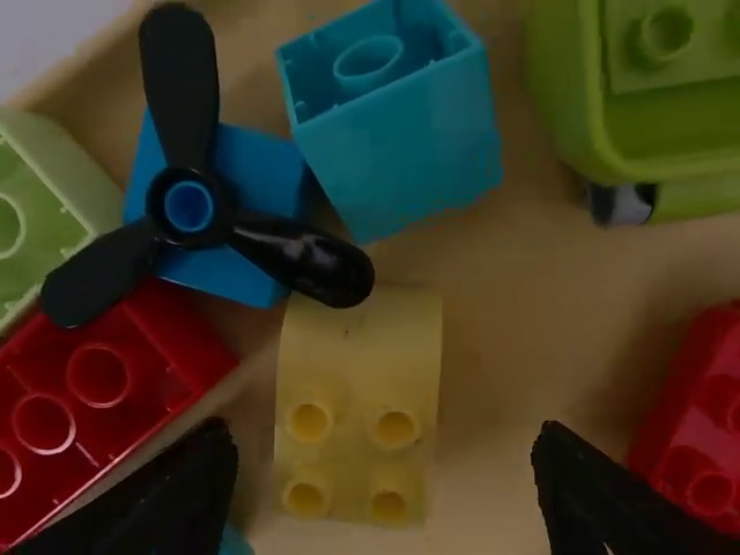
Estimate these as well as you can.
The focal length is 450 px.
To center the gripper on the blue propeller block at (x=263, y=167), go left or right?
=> Left
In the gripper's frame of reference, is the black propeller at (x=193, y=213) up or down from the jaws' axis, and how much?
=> 1.9 inches up
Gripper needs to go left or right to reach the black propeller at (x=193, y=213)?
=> Left
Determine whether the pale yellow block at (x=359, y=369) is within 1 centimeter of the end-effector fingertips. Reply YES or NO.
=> NO
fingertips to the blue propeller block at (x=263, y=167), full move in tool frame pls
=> 0.9 inches to the left; 2.2 inches up; 0.6 inches forward
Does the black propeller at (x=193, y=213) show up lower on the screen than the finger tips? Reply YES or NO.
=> NO
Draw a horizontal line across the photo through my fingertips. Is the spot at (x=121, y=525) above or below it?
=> Below
